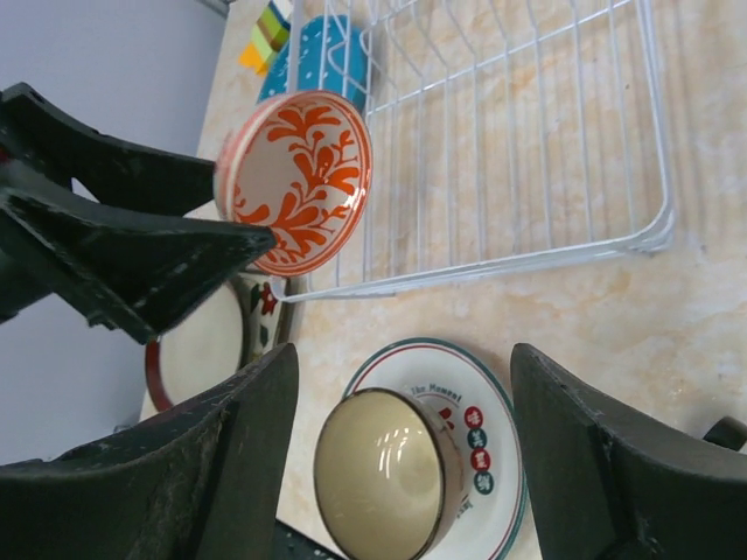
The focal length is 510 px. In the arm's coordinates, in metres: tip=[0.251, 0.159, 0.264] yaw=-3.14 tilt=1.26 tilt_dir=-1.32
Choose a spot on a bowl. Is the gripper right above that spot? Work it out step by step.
Bowl: at (388, 461)
Spot straight below the gripper: (634, 401)
Error right in the image: about -0.199 m
Error up in the image: about -0.043 m
Image right, in the arm's axes = (cos(yaw), sin(yaw)) = (cos(-3.14), sin(-3.14)) = (-1.000, -0.002)
Image up, in the arm's axes = (-sin(yaw), cos(yaw)) = (0.002, -1.000)
Move = error right * image right + error up * image up = -0.199 * (-1.000, -0.002) + (-0.043) * (0.002, -1.000) = (0.199, 0.043) m
New position = tip + move = (0.251, 0.159) + (0.199, 0.043) = (0.450, 0.202) m
Distance to move = sqrt(0.199^2 + 0.043^2) = 0.204 m
Lined up (within 0.02 m)? 0.204 >= 0.02, so no
